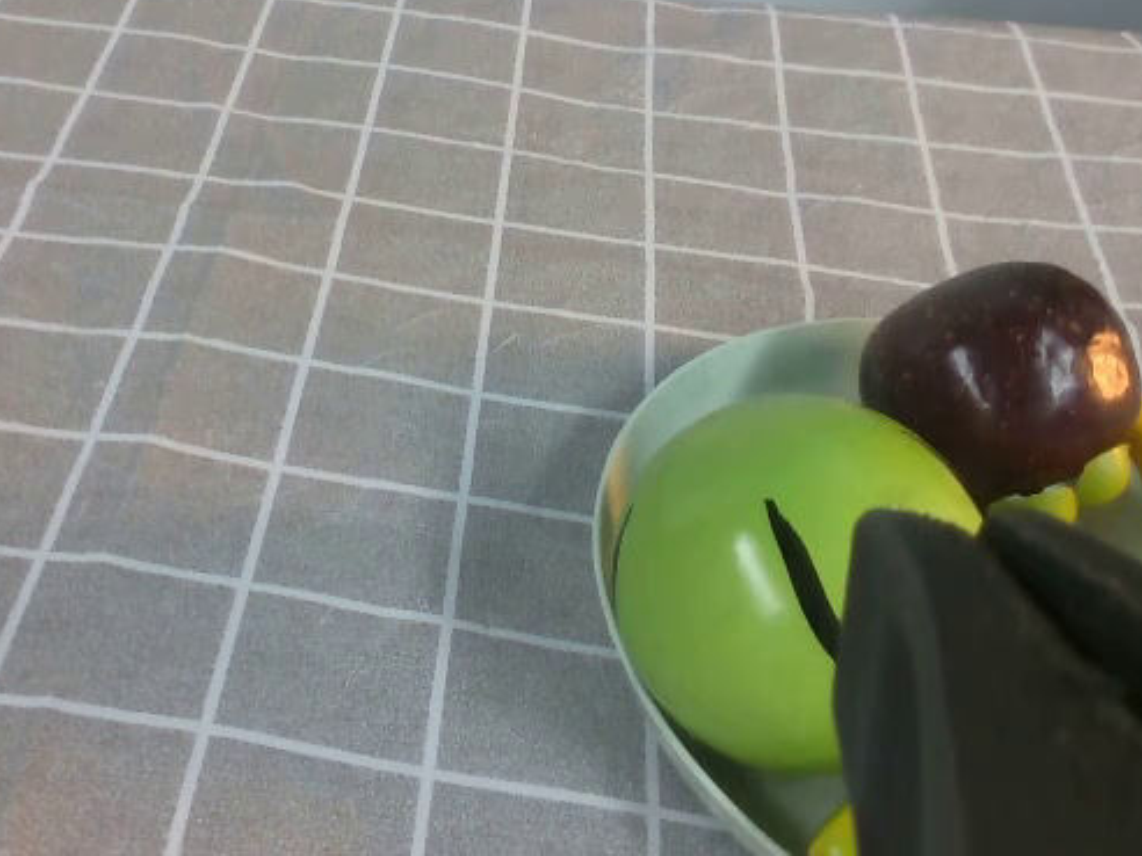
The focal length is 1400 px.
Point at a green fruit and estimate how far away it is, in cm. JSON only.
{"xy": [709, 618], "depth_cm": 28.9}
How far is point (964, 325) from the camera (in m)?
0.333
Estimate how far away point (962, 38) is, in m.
0.564
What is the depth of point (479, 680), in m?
0.323
